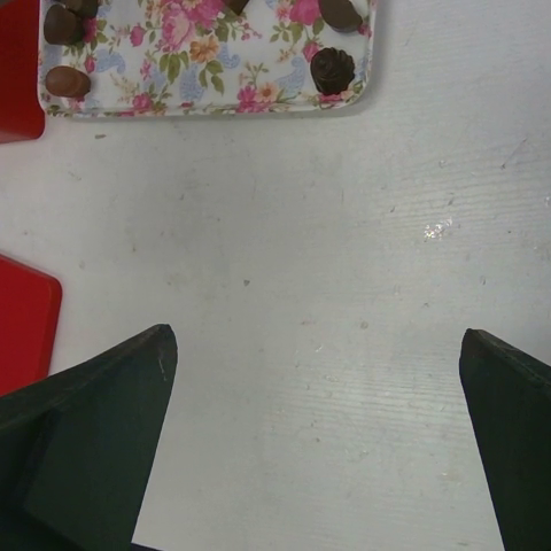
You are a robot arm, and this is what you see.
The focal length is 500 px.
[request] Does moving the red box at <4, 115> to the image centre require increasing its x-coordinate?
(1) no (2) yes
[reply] 2
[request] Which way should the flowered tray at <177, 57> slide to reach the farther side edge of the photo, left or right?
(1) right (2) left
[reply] 1
